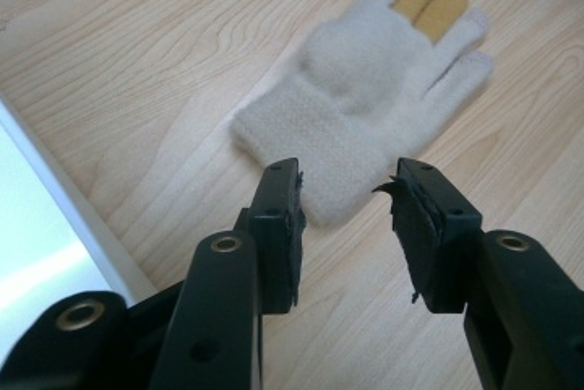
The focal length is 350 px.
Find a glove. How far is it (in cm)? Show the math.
Position in the image: (373, 91)
Edges: (313, 33), (424, 145)
Size in the image = sqrt((424 - 313)**2 + (145 - 33)**2) = 158 px
Real size ~ 8.8 cm
Depth = focal length * real size / size in the image = 350 * 8.8 / 158 = 19.5 cm
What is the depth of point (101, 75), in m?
0.192
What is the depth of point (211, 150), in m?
0.189
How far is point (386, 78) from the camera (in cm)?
20.1
